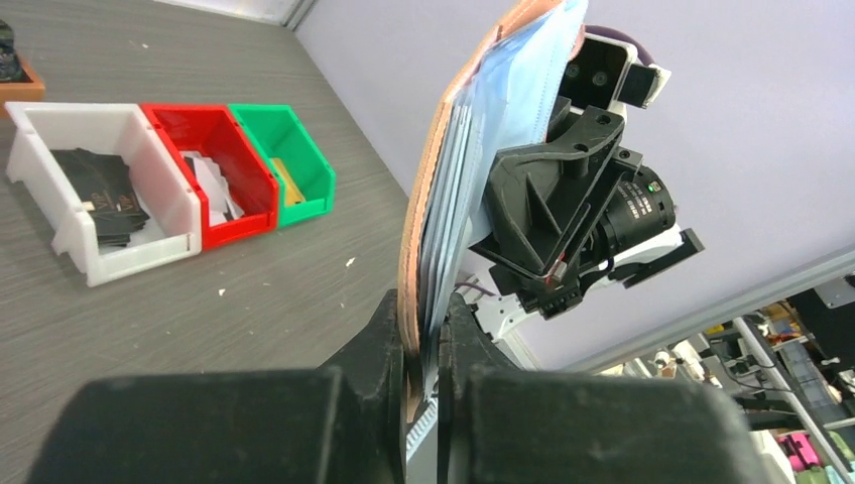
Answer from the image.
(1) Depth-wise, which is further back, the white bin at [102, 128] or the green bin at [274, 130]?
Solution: green bin
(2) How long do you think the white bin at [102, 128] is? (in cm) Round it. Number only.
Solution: 19
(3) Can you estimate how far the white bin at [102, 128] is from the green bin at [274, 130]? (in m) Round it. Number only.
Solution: 0.25
